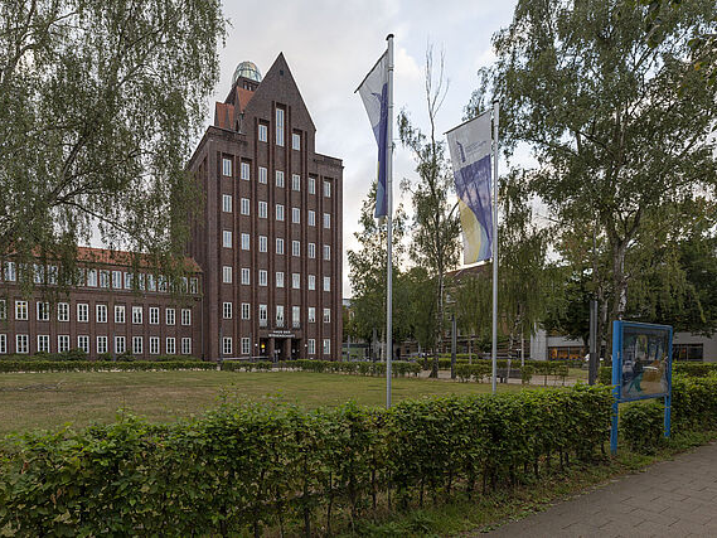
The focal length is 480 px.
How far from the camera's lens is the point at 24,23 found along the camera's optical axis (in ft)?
54.1

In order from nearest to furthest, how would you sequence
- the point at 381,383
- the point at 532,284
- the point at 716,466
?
the point at 716,466
the point at 532,284
the point at 381,383

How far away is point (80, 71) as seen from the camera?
16.7m

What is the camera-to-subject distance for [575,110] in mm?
15106

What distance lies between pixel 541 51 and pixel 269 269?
136 ft

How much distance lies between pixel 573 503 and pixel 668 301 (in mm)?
26351

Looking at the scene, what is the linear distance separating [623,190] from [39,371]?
3912 cm

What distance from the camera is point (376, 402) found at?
1686cm

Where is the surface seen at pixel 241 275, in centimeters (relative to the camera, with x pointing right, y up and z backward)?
(-1309, -71, -5274)

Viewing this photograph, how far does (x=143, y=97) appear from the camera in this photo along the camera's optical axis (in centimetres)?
1774

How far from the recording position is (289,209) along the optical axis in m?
56.1

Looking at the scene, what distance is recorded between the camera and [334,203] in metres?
59.7

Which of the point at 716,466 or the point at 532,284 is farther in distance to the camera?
the point at 532,284

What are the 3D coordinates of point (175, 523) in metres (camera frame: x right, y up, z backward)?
(-1.39, -1.93, -3.58)

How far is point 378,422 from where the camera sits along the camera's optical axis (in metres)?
4.92

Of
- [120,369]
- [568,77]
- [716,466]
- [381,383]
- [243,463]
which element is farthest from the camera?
[120,369]

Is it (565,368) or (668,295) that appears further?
(565,368)

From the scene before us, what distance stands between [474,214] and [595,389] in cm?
432

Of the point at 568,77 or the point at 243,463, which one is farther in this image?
the point at 568,77

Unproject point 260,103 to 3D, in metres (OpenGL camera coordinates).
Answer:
(-11.47, 19.21, -55.13)

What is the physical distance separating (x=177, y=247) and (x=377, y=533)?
15807mm

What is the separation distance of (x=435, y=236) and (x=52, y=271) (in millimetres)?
21473

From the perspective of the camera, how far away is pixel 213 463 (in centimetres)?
374
